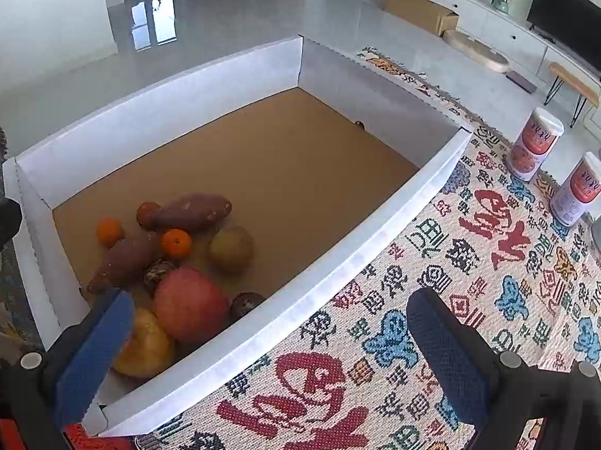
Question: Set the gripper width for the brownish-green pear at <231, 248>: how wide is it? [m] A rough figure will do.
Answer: 0.05 m

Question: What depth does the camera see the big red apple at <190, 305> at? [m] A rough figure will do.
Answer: 0.24 m

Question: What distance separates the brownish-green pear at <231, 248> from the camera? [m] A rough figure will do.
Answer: 0.30 m

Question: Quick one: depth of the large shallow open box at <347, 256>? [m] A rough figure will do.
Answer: 0.23 m

